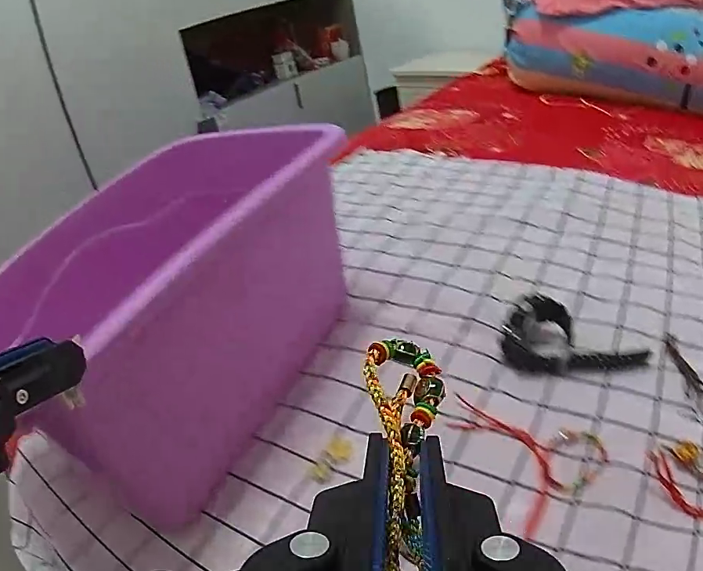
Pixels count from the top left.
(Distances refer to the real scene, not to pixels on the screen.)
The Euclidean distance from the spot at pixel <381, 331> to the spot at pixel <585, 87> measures 93.4 cm.
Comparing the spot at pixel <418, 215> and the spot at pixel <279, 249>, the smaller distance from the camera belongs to the spot at pixel <279, 249>.
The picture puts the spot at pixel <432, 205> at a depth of 66.4 cm.
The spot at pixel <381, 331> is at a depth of 45.9 cm.
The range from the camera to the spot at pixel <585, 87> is 100.7 cm.
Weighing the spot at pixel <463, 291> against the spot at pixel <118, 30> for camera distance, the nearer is the spot at pixel <463, 291>.
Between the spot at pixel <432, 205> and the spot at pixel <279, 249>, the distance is 34.9 cm.
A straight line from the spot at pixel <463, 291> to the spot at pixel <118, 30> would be 154.9 cm long.
